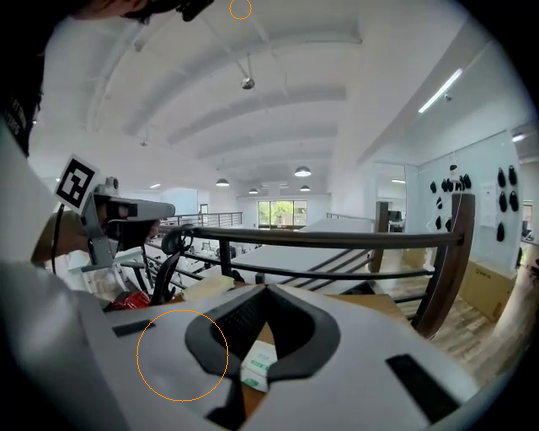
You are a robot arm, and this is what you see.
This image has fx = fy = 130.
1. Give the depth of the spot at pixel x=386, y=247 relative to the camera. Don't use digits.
fifty centimetres
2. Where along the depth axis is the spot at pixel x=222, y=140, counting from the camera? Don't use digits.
three hundred ninety-two centimetres
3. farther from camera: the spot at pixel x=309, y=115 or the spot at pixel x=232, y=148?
the spot at pixel x=232, y=148
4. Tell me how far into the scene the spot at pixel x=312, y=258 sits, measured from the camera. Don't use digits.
two hundred five centimetres
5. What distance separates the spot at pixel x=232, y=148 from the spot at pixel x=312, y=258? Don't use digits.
four hundred sixty-eight centimetres
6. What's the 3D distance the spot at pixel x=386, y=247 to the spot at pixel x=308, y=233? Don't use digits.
forty-one centimetres
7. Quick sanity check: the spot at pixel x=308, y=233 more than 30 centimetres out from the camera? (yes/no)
yes
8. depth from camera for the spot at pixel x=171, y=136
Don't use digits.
three hundred eighteen centimetres
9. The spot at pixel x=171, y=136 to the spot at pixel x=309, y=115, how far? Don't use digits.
four hundred thirty-six centimetres
